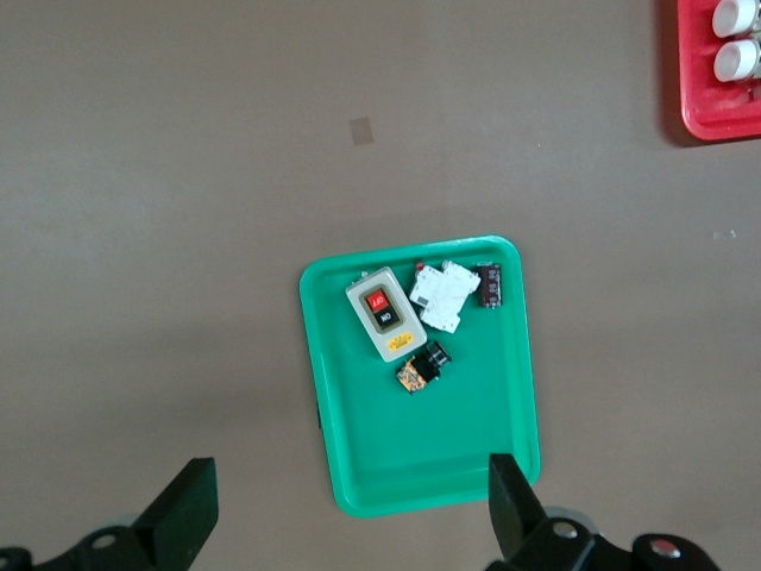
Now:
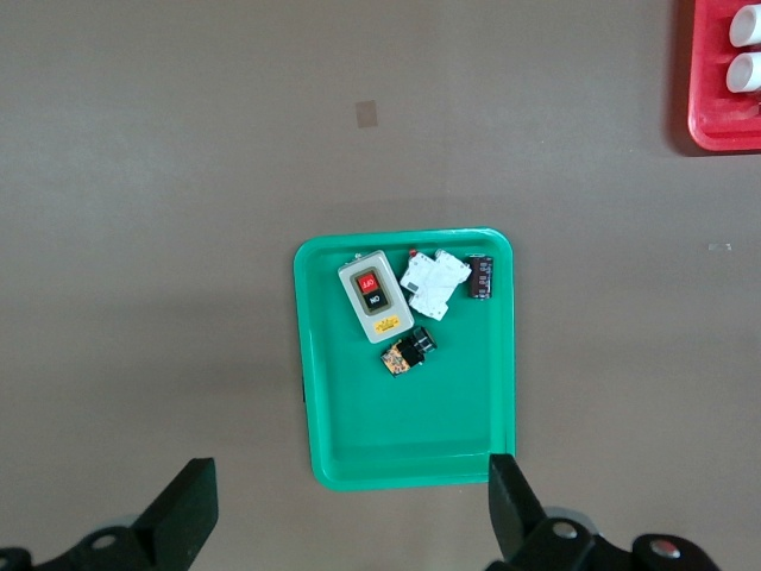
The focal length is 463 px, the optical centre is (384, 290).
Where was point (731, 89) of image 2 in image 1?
[720, 79]
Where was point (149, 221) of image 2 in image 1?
[147, 257]
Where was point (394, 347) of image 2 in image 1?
[408, 364]
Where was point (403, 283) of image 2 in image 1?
[413, 298]
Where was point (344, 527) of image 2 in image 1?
[371, 555]
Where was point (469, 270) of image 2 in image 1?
[478, 279]
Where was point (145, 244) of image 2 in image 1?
[145, 280]
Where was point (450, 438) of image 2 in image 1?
[472, 452]
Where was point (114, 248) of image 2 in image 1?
[114, 287]
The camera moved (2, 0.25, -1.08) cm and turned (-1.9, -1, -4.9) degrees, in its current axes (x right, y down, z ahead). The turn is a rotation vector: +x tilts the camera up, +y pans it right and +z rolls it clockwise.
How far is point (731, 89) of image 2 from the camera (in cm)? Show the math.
Same point in image 1: (720, 79)
Lens distortion: small
Without the rotation = (720, 79) rotated by (1.9, 1, 4.9) degrees = (756, 88)
Shift in x = 756 - 731 = 25 px
Pixels from centre = 756 - 384 = 372 px
Depth = (focal length * move right - pixels from centre * move ahead) / shift = (463 * 2 - 372 * (-1.08)) / 25 = (926 - (-401.76)) / 25 = 1327.76 / 25 = 53.1 cm
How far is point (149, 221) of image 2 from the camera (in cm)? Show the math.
Same point in image 1: (147, 257)
Lens distortion: small
Without the rotation = (147, 257) rotated by (1.9, 1, 4.9) degrees = (161, 222)
Shift in x = 161 - 149 = 12 px
Pixels from centre = 161 - 384 = -223 px
Depth = (focal length * move right - pixels from centre * move ahead) / shift = (463 * 2 - (-223) * (-1.08)) / 12 = (926 - 240.84) / 12 = 685.16 / 12 = 57.1 cm
